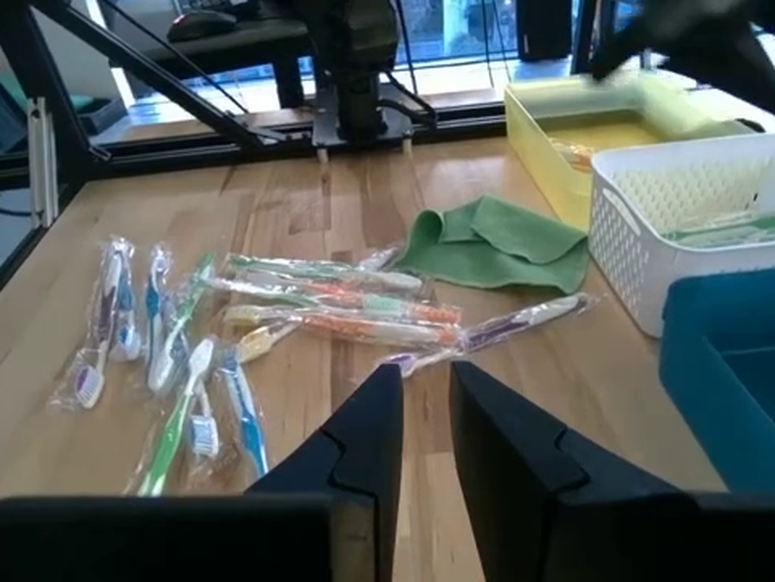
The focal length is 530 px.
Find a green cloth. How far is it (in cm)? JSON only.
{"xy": [486, 244], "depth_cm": 47.5}
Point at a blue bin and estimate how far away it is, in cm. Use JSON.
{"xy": [758, 322], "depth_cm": 34.6}
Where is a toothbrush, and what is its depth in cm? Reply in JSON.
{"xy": [173, 438], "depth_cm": 33.0}
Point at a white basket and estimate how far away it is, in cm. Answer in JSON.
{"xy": [666, 183], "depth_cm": 44.2}
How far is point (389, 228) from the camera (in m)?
0.522
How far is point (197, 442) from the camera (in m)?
0.323
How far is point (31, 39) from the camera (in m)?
0.559
